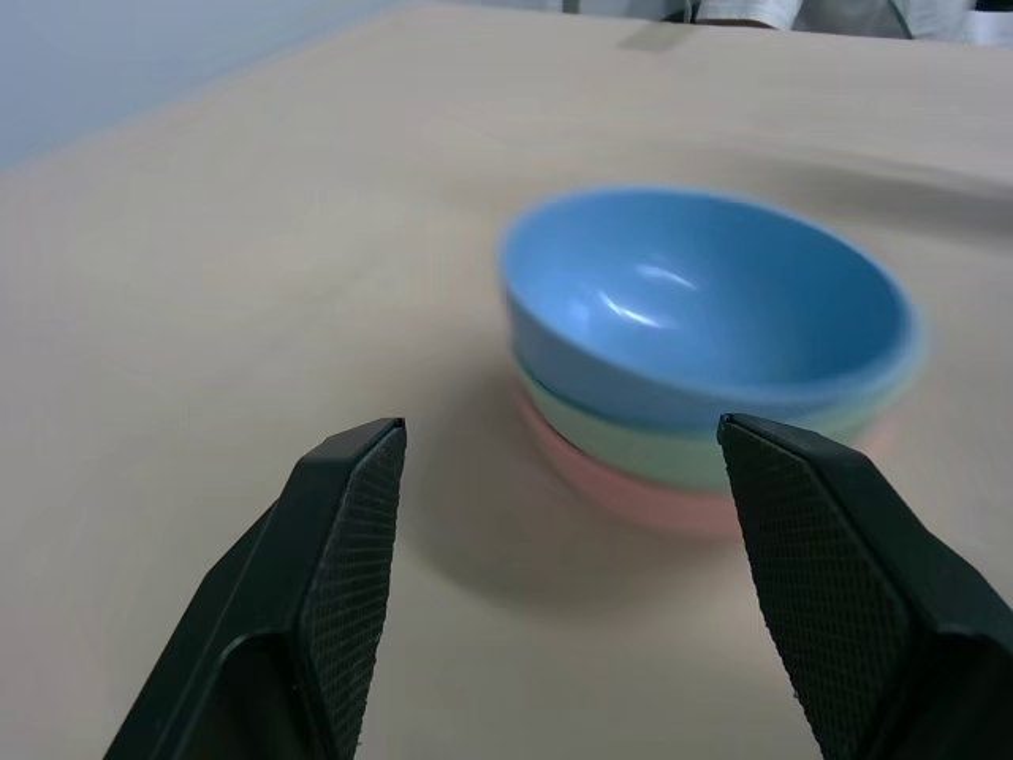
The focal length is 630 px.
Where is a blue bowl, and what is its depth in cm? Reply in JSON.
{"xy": [670, 307], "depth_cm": 26.9}
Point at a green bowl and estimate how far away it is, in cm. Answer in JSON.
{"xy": [603, 442], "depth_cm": 19.6}
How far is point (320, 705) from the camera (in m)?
0.062
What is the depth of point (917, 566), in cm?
6.1
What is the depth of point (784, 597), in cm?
8.1
